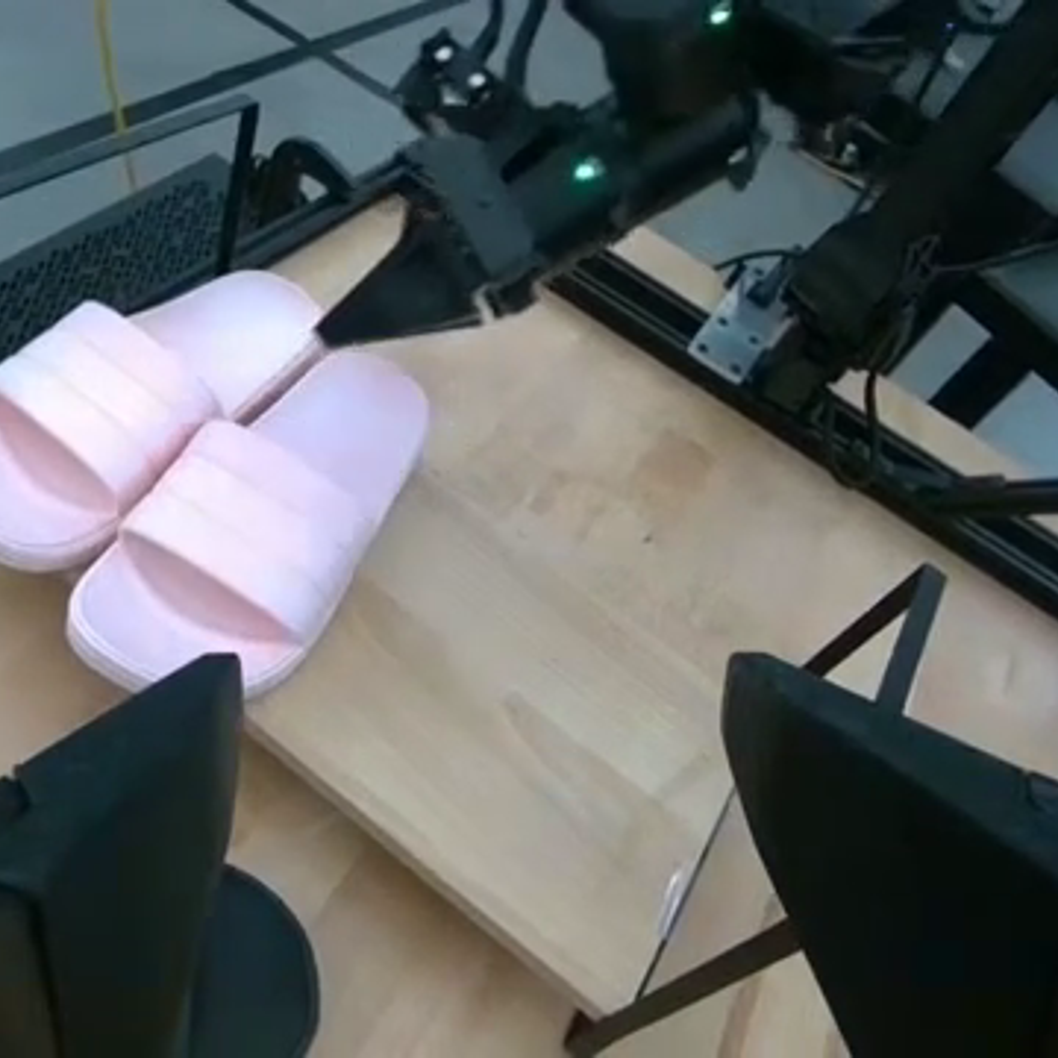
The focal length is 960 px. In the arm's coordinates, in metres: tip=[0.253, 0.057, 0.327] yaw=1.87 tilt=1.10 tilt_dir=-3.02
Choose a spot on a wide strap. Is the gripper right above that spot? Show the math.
Wide strap: pixel (245, 512)
Where the gripper would land: below the image
Error right in the image ≈ -0.010 m
Error up in the image ≈ 0.234 m
Image right, in the arm's axes = (cos(yaw), sin(yaw)) = (cos(1.87), sin(1.87)) = (-0.295, 0.956)
Image up, in the arm's axes = (-sin(yaw), cos(yaw)) = (-0.956, -0.295)
Move = error right * image right + error up * image up = -0.010 * (-0.295, 0.956) + 0.234 * (-0.956, -0.295) = (-0.221, -0.079) m
Goal = tip + move = (0.253, 0.057) + (-0.221, -0.079) = (0.032, -0.022) m
Length of the move = sqrt((-0.221)^2 + (-0.079)^2) = 0.235 m
Lined up (within 0.02 m)? 0.235 >= 0.02, so no
